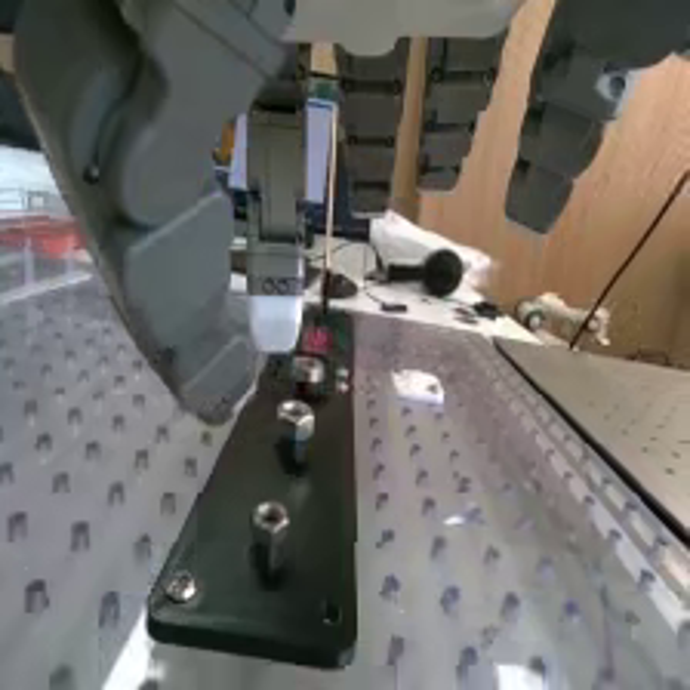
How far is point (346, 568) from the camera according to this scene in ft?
0.53

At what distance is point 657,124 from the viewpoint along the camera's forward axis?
8.804 ft

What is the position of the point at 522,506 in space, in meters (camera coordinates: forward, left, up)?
(0.230, -0.094, -0.067)

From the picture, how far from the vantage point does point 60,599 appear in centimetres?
14.1

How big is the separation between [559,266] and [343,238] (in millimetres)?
2219

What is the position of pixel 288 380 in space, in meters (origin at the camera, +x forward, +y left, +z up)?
(0.303, 0.044, -0.020)

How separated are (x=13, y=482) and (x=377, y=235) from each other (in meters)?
1.10

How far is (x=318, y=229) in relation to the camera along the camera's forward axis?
3.826 feet

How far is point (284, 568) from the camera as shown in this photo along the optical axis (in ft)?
0.52

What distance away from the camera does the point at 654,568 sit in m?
0.20

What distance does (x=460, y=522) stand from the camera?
0.21 m

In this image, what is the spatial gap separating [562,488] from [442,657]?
0.480 feet

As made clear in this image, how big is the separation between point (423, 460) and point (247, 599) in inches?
5.40

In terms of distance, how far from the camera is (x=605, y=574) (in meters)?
0.19

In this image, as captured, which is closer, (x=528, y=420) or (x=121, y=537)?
(x=121, y=537)

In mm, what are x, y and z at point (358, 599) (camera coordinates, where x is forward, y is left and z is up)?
(160, -4, -73)

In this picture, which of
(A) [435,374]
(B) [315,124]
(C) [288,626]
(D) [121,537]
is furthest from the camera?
(B) [315,124]

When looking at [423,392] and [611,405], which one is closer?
[423,392]

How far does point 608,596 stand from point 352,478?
0.12m

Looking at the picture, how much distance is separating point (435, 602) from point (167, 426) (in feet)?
0.53

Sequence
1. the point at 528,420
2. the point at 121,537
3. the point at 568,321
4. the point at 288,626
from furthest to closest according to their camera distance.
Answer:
the point at 568,321, the point at 528,420, the point at 121,537, the point at 288,626

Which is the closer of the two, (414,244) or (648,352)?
(414,244)

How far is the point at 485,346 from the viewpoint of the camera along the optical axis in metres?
0.51
